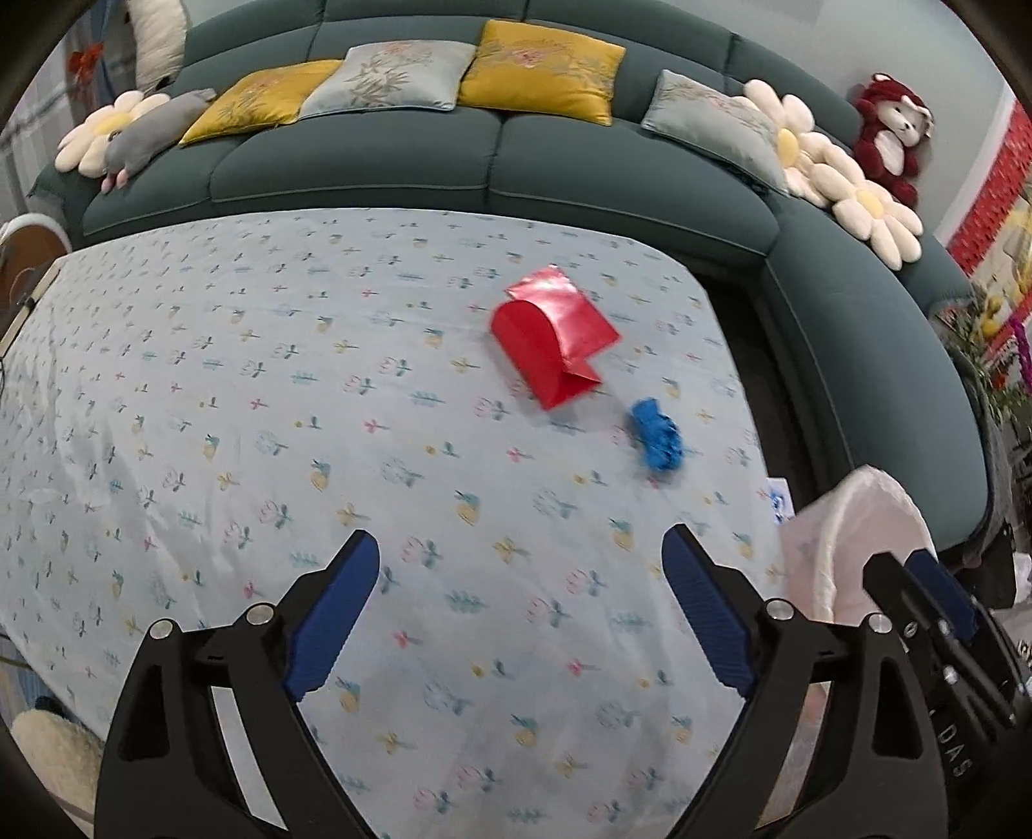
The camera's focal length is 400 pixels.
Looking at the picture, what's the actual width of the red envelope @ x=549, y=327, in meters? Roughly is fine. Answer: about 0.07 m
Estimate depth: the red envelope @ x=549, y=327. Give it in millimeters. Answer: about 268 mm
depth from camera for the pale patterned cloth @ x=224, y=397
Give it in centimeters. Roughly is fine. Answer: about 24 cm
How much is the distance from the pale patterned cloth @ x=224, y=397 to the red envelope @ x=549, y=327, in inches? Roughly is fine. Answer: about 10 in
